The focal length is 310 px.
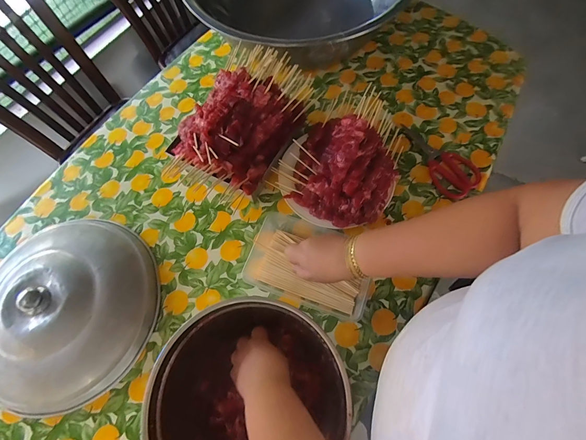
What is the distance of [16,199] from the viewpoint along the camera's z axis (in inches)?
47.58

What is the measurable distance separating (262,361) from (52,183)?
27.00 inches

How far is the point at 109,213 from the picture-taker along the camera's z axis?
0.696 metres

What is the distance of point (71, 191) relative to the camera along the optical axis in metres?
0.727

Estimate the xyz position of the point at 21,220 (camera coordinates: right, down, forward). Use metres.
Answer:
(-0.620, 0.001, 0.702)

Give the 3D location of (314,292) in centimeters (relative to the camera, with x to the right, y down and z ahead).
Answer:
(4.1, 14.0, 59.3)

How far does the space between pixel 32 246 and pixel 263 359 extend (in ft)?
1.757

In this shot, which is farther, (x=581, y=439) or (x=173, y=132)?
(x=173, y=132)

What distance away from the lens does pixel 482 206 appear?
37.0 cm

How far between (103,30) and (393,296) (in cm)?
153.9

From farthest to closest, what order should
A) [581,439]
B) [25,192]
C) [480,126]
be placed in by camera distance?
[25,192] → [480,126] → [581,439]

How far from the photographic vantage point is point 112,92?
1197 mm

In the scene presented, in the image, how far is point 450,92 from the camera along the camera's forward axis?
0.792 metres

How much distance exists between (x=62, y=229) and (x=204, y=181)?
30.2 centimetres

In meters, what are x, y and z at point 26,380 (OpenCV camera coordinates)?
(-0.453, 0.272, 0.524)

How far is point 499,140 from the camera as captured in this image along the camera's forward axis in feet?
2.403

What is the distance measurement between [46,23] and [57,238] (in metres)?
0.799

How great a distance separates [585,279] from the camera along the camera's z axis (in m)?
0.168

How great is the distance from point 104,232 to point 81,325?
189mm

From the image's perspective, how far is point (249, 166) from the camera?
2.109 feet

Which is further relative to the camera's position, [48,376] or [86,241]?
[86,241]

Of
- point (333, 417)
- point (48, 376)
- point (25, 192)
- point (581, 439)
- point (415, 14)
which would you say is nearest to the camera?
point (581, 439)

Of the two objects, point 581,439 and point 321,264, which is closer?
point 581,439
